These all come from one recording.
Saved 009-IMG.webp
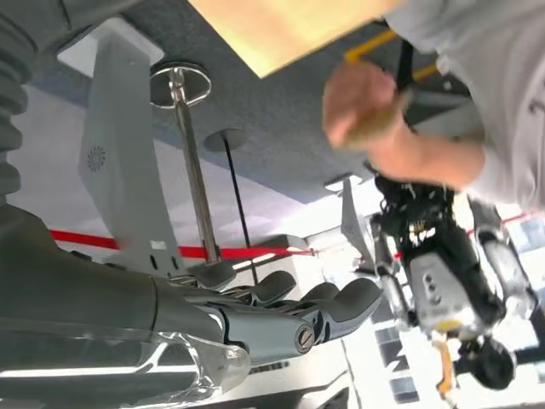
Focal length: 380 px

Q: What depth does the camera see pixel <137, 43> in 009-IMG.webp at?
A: 4.8ft
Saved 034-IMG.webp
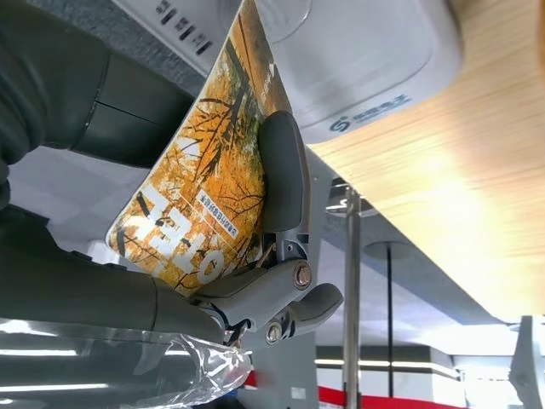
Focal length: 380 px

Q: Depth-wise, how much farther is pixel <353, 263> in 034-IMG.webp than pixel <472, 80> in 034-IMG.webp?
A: 4.5ft
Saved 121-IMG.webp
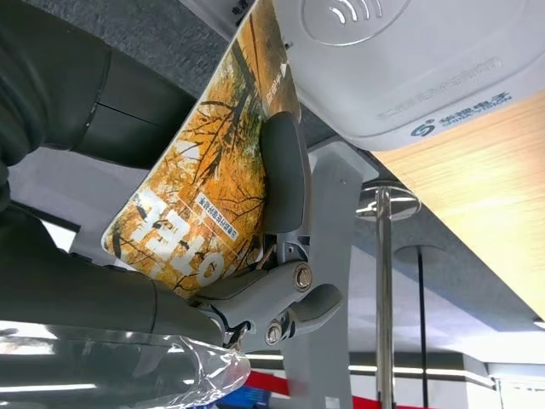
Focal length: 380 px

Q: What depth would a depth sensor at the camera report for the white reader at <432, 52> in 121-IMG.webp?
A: 0.4ft
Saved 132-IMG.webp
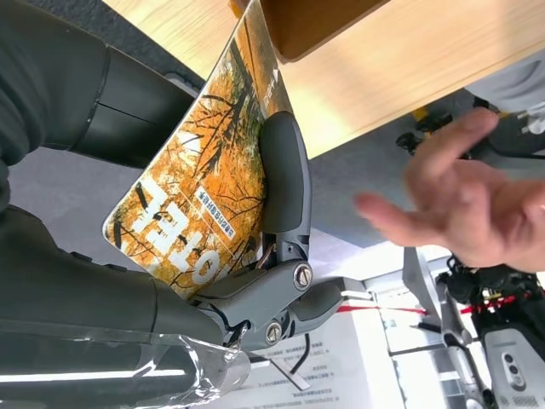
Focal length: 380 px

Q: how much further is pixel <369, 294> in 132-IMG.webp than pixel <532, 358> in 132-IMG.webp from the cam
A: 12.2ft
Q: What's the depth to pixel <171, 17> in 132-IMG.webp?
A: 1.2ft
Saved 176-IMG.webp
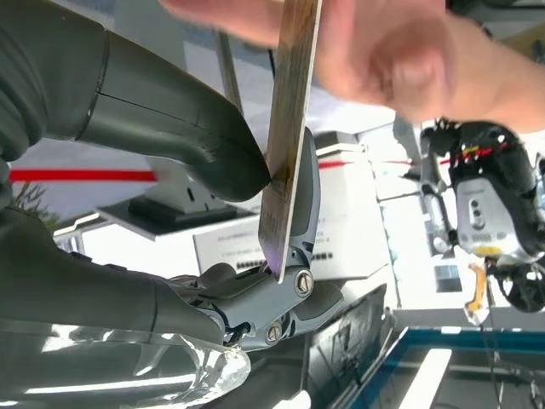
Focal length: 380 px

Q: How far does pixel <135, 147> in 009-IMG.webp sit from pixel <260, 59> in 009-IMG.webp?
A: 2.6ft
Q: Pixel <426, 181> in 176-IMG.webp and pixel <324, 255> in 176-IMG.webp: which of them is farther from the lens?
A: pixel <324, 255> in 176-IMG.webp
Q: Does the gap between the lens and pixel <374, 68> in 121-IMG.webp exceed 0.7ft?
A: no
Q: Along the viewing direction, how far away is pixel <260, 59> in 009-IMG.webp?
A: 2.1ft
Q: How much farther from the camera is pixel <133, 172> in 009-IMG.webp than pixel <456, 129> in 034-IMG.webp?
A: 3.4ft
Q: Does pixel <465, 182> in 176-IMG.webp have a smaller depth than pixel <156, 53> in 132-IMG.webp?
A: no
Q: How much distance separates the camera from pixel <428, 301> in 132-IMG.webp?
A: 9.9ft
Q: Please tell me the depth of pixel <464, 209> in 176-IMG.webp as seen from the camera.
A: 5.5ft
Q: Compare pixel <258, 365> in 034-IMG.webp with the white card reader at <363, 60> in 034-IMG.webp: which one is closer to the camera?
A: the white card reader at <363, 60> in 034-IMG.webp
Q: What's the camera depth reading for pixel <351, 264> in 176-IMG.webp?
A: 15.4ft
